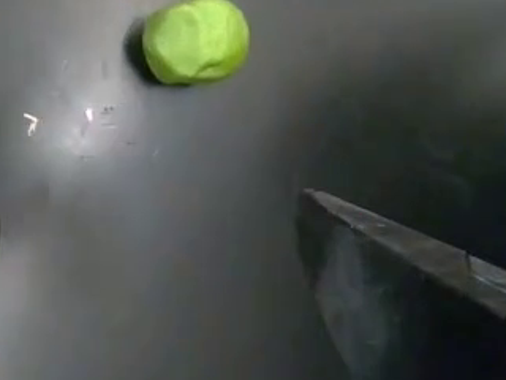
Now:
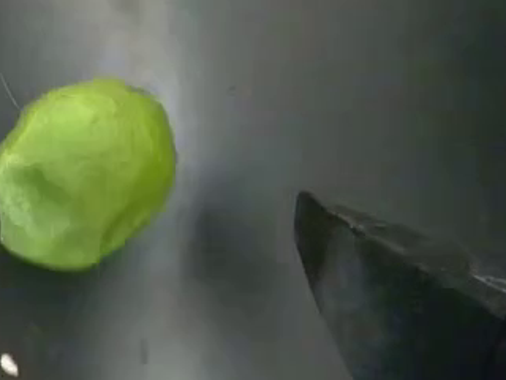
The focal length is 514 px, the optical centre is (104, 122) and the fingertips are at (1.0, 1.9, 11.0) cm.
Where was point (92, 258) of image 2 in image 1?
[189, 74]
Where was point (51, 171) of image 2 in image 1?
[198, 26]
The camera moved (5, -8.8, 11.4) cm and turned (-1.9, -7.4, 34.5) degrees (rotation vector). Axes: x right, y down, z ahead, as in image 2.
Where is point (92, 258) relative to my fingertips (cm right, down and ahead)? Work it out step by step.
Same point in image 1: (189, 74)
Lens distortion: small
With the camera's turn undone = (189, 74) rotated by (1.9, 7.4, -34.5) degrees = (207, -4)
Disparity in y = -4 - 258 = -262 px
Pixels from centre = -4 - 122 = -126 px
Depth = (focal length · move down - pixels from centre · move ahead) / disparity = (514 · (-8.8) - (-126) · 11.4) / (-262) = (-4523.2 - (-1436.4)) / (-262) = -3086.8 / (-262) = 11.8 cm
Right of the camera = (x - centre x) · depth / focal length = (92 - 104) · 11.8 / 514 = -0.3 cm
Down from the camera = (y - centre y) · depth / focal length = (258 - 122) · 11.8 / 514 = 3.1 cm
Offset = (right, down, depth) - fingertips = (-0.3, 3.1, 11.8) - (1.0, 1.9, 11.0) = (-1.3, 1.2, 0.8) cm
Between the fingers? maybe
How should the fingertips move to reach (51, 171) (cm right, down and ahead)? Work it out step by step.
Same point in image 1: (198, 26)
Lens distortion: small
With the camera's turn undone = (198, 26) rotated by (1.9, 7.4, -34.5) degrees = (186, -51)
Disparity in y = -51 - 171 = -222 px
Pixels from centre = -51 - 122 = -173 px
Depth = (focal length · move down - pixels from centre · move ahead) / disparity = (514 · (-8.8) - (-173) · 11.4) / (-222) = (-4523.2 - (-1972.2)) / (-222) = -2551 / (-222) = 11.5 cm
Right of the camera = (x - centre x) · depth / focal length = (51 - 104) · 11.5 / 514 = -1.2 cm
Down from the camera = (y - centre y) · depth / focal length = (171 - 122) · 11.5 / 514 = 1.1 cm
Offset = (right, down, depth) - fingertips = (-1.2, 1.1, 11.5) - (1.0, 1.9, 11.0) = (-2.2, -0.8, 0.5) cm
Between the fingers? maybe
